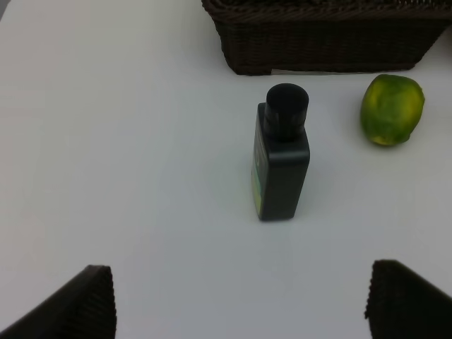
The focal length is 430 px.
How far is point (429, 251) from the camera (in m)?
0.40
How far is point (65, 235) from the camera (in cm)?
40.1
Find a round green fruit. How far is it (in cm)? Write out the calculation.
Pixel: (392, 109)
Endpoints: (383, 145), (399, 76)
Apparent span = √((399 - 383)² + (145 - 76)²) = 71 px
Physical span ≈ 7.7 cm
Distance = focal length × physical span / apparent span = 430 × 7.7 / 71 = 46.6 cm
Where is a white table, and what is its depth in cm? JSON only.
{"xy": [106, 141], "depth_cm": 46.8}
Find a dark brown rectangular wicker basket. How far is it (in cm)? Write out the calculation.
Pixel: (325, 42)
Endpoints: (219, 37), (438, 37)
Apparent span = 438 - 219 = 219 px
Physical span ≈ 24.4 cm
Distance = focal length × physical span / apparent span = 430 × 24.4 / 219 = 47.9 cm
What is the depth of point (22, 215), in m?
0.41
